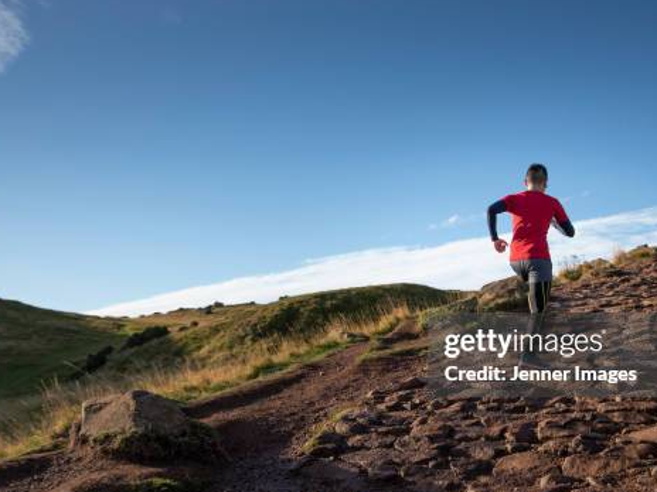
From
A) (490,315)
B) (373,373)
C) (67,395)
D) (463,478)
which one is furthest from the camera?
(67,395)

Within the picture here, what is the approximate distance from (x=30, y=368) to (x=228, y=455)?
3505 centimetres

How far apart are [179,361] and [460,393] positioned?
941 inches

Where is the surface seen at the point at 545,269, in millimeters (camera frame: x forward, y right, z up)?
(8703, 2898, -313)

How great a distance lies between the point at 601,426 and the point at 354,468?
255 centimetres

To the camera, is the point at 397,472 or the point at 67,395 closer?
the point at 397,472

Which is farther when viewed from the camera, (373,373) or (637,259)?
(637,259)

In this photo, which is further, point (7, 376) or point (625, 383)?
point (7, 376)

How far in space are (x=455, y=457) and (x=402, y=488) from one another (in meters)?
0.79

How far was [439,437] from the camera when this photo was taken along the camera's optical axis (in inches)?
283

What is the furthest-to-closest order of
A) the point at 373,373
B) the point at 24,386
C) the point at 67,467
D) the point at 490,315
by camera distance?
the point at 24,386, the point at 490,315, the point at 373,373, the point at 67,467

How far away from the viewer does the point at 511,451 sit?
255 inches

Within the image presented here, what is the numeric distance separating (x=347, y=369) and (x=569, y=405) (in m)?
5.18

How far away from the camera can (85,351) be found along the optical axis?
43.9 metres

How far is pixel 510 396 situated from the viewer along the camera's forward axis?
818 centimetres

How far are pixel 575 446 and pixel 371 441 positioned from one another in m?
2.30

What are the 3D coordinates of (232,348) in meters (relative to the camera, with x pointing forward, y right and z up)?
(30.48, -4.39, -4.74)

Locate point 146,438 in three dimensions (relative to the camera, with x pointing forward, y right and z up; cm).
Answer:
(761, -209, -222)

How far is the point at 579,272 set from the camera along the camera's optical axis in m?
20.2

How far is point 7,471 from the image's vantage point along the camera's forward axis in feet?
25.5

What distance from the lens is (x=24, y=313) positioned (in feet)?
206

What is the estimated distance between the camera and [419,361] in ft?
38.5

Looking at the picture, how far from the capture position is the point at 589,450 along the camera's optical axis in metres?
6.10
